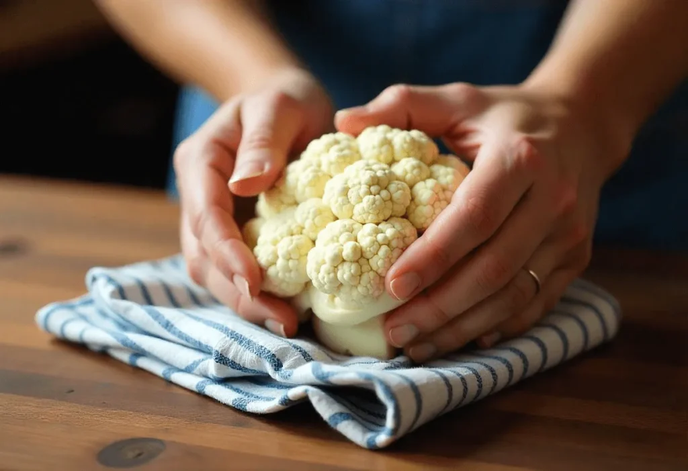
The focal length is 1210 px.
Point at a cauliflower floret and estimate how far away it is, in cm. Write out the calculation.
Location: (357, 257)
Edge pixels: (313, 283), (412, 226)
Apparent size = sqrt((412 - 313)**2 + (283 - 226)**2) = 114 px
Physical size ~ 6.4 cm
Depth = focal length * physical size / apparent size = 1210 * 6.4 / 114 = 67.9 cm
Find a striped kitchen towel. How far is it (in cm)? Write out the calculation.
Location: (304, 367)
Edge pixels: (39, 326), (609, 338)
Apparent size = sqrt((609 - 39)**2 + (338 - 326)**2) = 570 px
Physical size ~ 33.0 cm
Depth = focal length * physical size / apparent size = 1210 * 33.0 / 570 = 70.1 cm
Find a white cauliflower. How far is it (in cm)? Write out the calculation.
Location: (349, 228)
Edge pixels: (299, 317), (405, 131)
Apparent size = sqrt((405 - 299)**2 + (317 - 131)**2) = 214 px
Physical size ~ 12.4 cm
Depth = focal length * physical size / apparent size = 1210 * 12.4 / 214 = 70.1 cm
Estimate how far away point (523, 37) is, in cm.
94.6
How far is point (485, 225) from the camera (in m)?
0.686
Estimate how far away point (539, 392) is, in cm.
69.9
